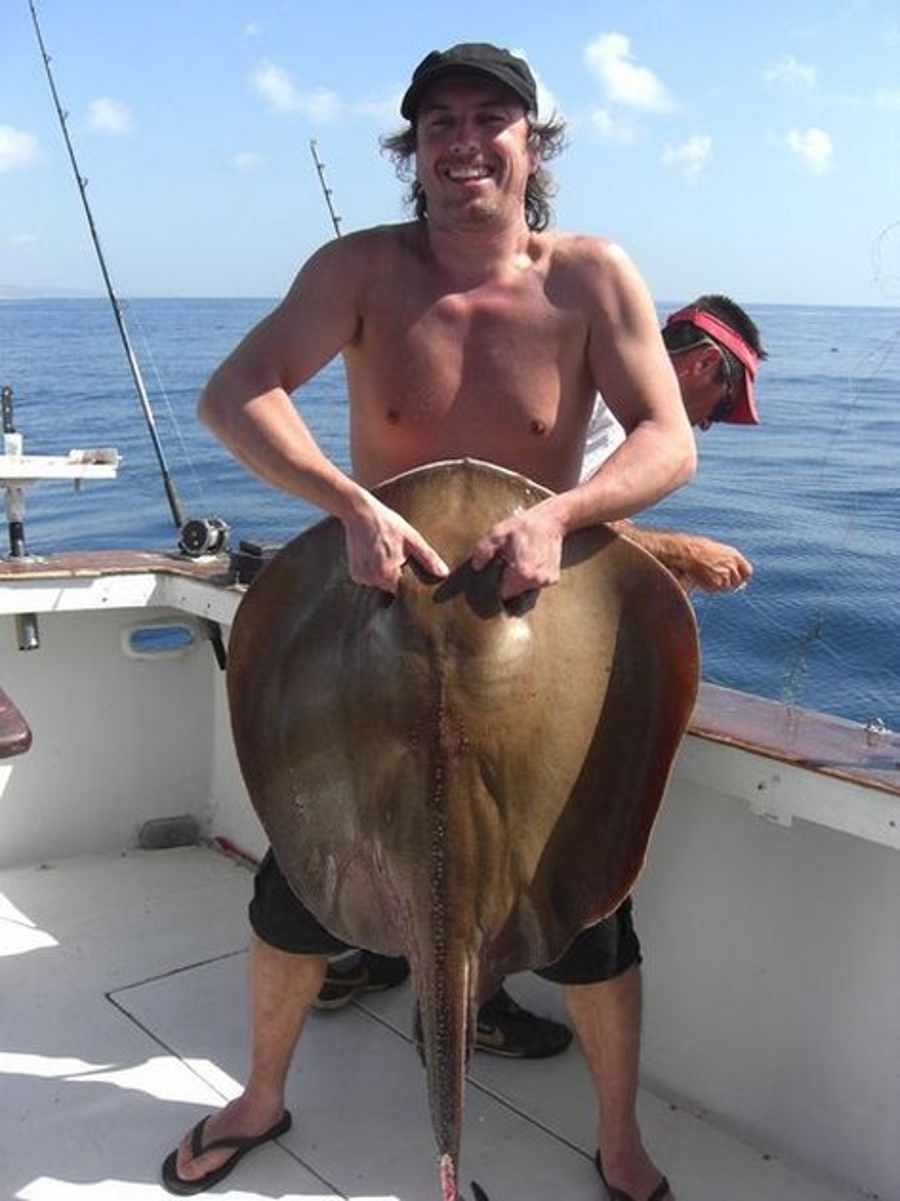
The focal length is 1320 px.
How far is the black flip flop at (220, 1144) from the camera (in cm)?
235.5
